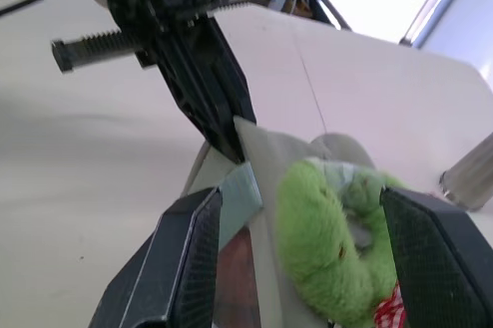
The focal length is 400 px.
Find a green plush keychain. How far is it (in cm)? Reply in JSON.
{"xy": [339, 264], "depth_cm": 12.2}
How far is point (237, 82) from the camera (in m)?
0.19
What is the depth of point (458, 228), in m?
0.07
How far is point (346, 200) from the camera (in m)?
0.14
